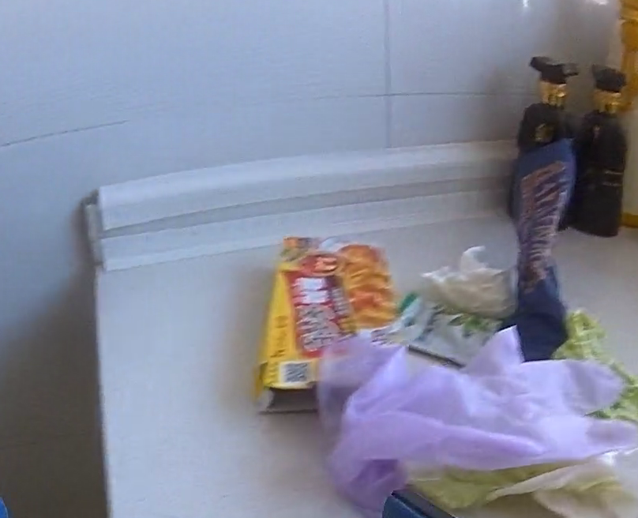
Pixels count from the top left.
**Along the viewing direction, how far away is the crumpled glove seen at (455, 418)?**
Approximately 22.4 centimetres.

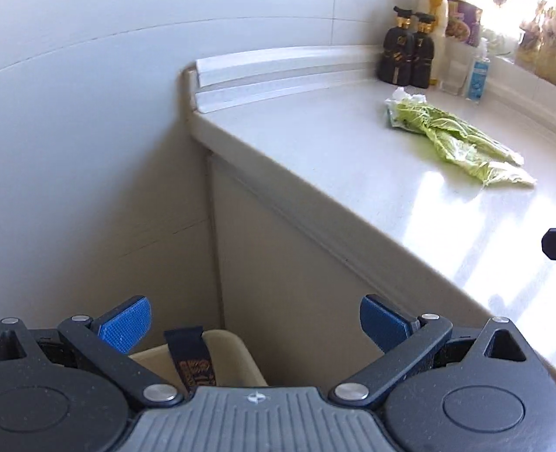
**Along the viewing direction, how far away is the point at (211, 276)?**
Approximately 54.9 centimetres.

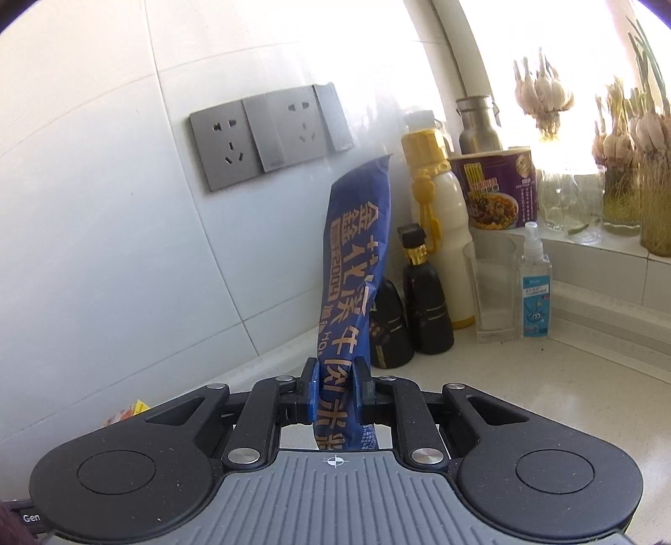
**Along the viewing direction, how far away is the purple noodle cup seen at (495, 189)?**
Approximately 34.8 centimetres.

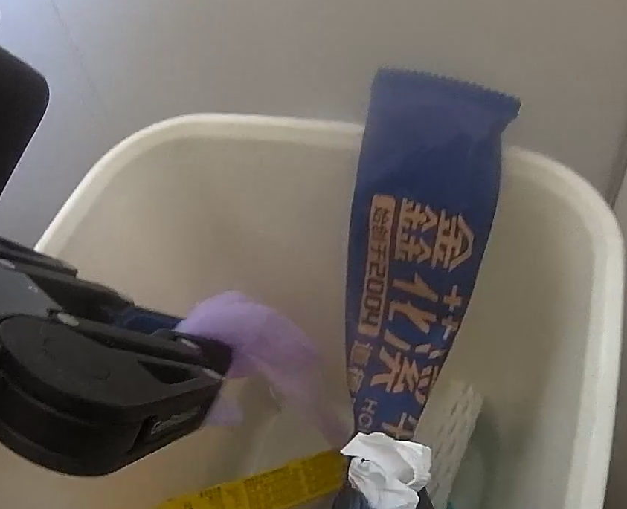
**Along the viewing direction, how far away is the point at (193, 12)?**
Approximately 28.7 centimetres.

